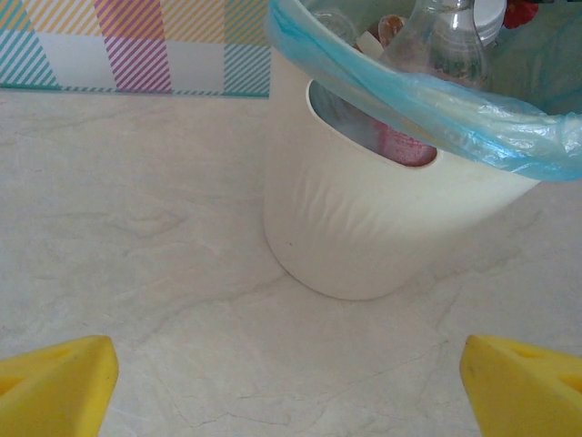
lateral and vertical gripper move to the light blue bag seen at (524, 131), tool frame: right 11.9 centimeters and up 3.4 centimeters
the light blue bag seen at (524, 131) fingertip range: 16.7 centimeters
